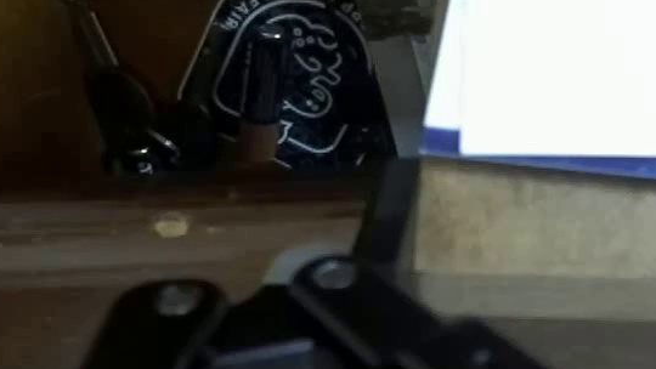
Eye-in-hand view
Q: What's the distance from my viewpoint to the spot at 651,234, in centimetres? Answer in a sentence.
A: The distance from the camera to the spot at 651,234 is 13.8 cm.
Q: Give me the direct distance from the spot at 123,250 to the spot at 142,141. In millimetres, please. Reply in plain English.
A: Straight-line distance, the spot at 123,250 to the spot at 142,141: 142 mm.
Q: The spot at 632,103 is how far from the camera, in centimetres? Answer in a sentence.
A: Along the camera's viewing axis, the spot at 632,103 is 14.7 cm out.
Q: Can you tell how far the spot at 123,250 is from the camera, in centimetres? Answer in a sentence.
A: The estimated depth of the spot at 123,250 from the camera is 18.9 cm.
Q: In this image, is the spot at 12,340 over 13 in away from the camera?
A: no
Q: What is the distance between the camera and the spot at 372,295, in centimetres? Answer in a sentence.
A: Relative to the camera, the spot at 372,295 sits at a depth of 11.5 cm.
